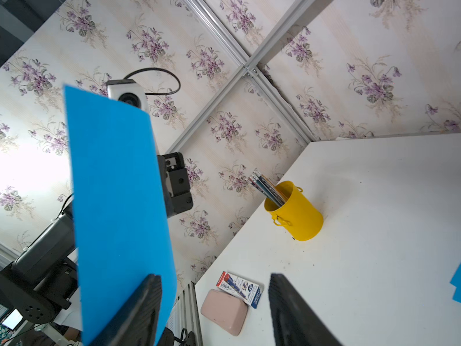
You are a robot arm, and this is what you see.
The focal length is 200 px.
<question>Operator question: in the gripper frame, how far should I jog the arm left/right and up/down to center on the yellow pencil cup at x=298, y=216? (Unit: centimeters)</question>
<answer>right: 20.2cm, down: 20.8cm</answer>
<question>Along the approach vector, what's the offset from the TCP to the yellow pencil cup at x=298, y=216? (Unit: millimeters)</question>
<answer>about 312mm</answer>
